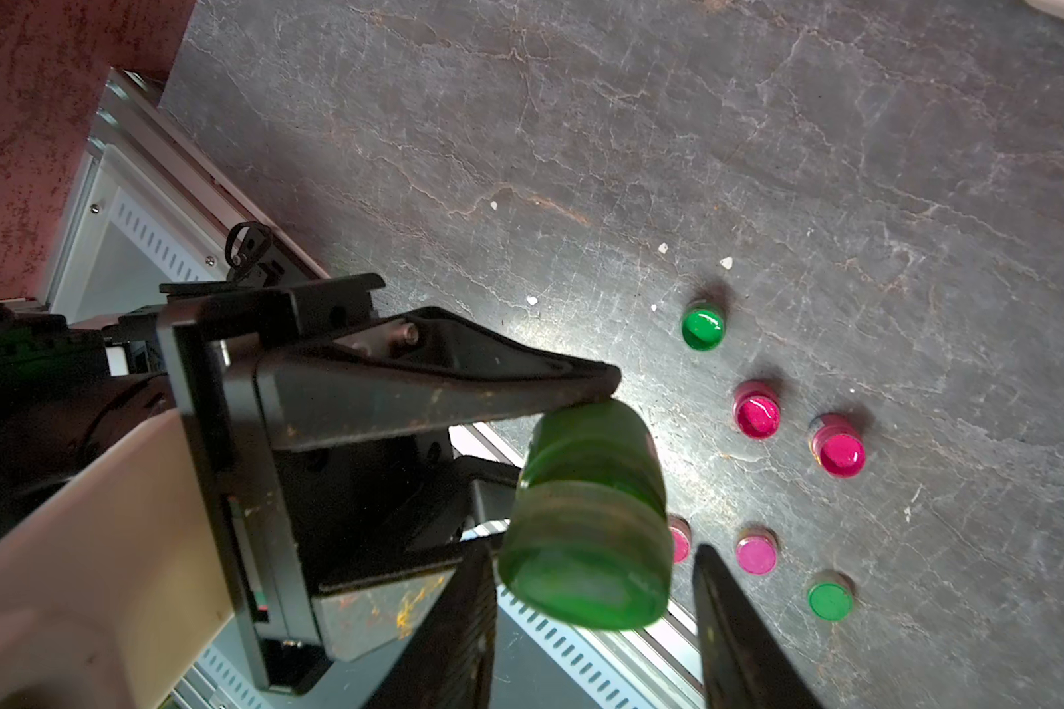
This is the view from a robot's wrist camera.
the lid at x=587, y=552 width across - 3 cm
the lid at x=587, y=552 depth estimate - 8 cm
